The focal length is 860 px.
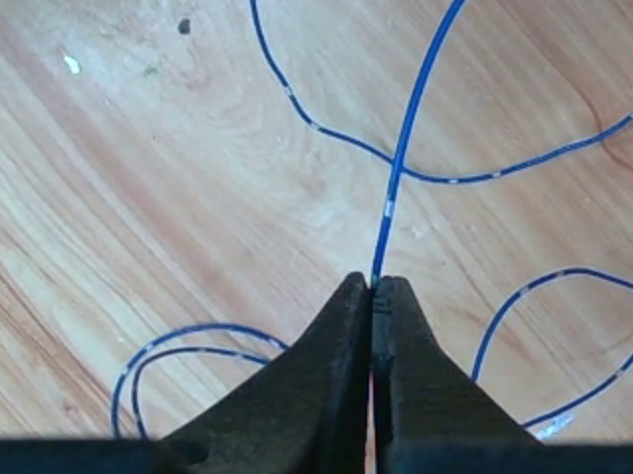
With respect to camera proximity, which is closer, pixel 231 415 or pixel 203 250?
pixel 231 415

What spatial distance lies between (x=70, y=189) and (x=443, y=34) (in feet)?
0.429

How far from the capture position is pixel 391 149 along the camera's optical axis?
261 mm

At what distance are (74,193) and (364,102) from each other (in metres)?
0.100

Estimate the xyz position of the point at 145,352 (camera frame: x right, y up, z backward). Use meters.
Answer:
(-0.056, -0.038, -0.295)

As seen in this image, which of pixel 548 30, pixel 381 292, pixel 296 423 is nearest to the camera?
pixel 296 423

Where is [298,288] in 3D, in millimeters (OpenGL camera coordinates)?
(-5, -16, -279)

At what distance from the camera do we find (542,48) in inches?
9.59

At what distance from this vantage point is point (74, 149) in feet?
0.931

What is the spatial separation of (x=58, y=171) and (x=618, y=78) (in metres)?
0.179

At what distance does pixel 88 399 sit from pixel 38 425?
22 millimetres

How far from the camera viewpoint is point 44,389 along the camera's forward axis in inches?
12.11

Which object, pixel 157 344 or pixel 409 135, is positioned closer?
pixel 409 135

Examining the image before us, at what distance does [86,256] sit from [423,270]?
11.2 cm

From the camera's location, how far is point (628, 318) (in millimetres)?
257

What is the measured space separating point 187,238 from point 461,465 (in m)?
0.254

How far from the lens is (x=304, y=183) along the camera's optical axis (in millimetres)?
270

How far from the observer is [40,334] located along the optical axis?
303mm

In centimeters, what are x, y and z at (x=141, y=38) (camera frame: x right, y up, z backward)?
(-5.3, 6.2, -27.0)

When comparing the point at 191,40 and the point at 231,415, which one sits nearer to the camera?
the point at 231,415

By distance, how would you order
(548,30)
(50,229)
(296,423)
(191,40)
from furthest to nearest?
(50,229)
(191,40)
(548,30)
(296,423)

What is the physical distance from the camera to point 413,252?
26.7 cm

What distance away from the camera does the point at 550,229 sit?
0.256 metres
